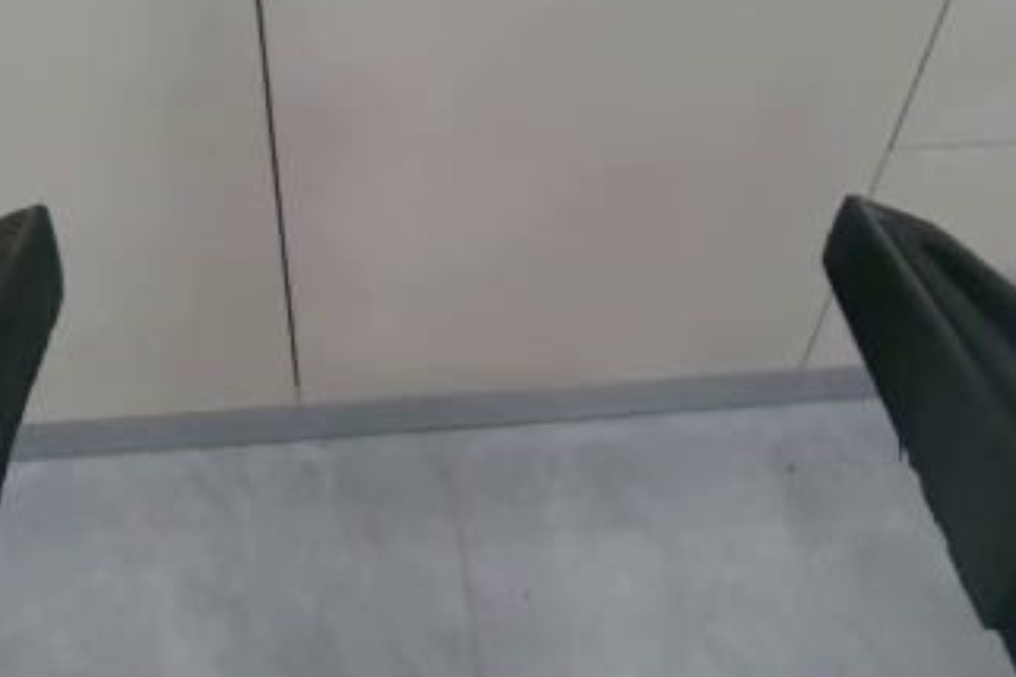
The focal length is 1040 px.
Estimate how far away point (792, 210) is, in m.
0.739
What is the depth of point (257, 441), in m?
0.946
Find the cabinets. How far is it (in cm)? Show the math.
Pixel: (568, 20)
Endpoints: (270, 50), (919, 50)
Size in the image = 919 − 270 = 649 px
Actual size ≈ 40.9 cm
Distance from the camera = focal length × actual size / size in the image = 1040 × 40.9 / 649 = 65.5 cm
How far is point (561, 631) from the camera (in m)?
0.825
